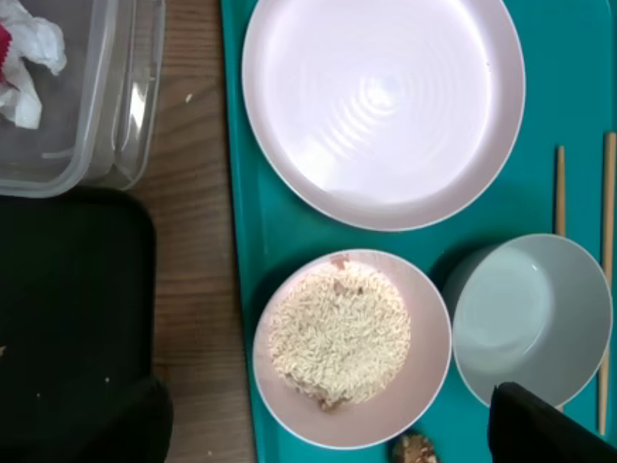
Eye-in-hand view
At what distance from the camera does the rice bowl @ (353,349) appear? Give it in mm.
The range from the camera to the rice bowl @ (353,349) is 298 mm.
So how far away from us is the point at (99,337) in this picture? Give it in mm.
From the lens, the point at (99,337) is about 282 mm away.
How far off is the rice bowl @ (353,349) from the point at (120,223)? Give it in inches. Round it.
The direct distance between the point at (120,223) and the rice bowl @ (353,349) works out to 6 in.
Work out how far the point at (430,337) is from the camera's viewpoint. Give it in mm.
In this image, the depth of the point at (430,337) is roughly 290 mm.
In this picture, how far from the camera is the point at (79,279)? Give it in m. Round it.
The distance between the lens and the point at (79,279) is 0.28 m.
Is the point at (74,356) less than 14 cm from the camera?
no
